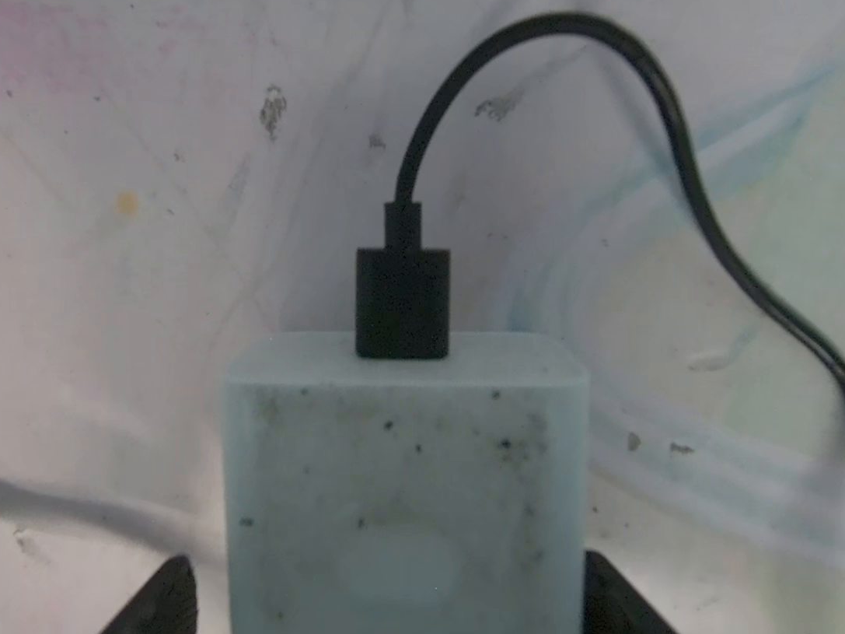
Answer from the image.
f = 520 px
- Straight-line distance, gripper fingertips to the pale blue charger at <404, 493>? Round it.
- around 3cm
